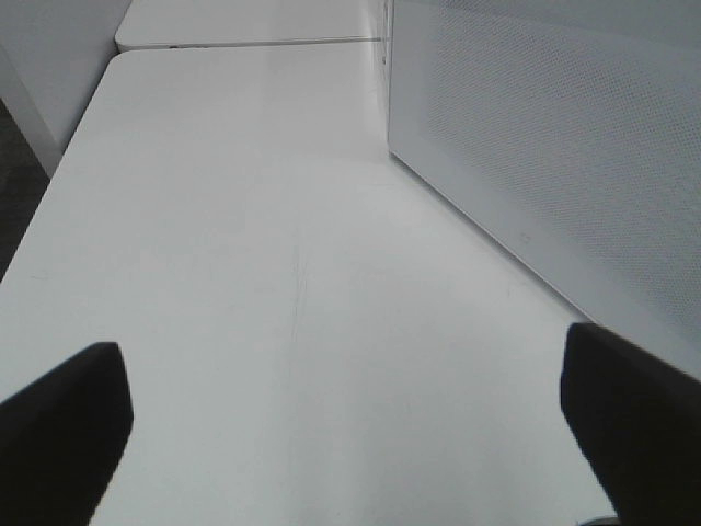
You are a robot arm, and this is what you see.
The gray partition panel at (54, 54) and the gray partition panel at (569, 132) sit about 510 millimetres from each other.
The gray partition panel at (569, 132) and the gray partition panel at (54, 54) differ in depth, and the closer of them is the gray partition panel at (569, 132).
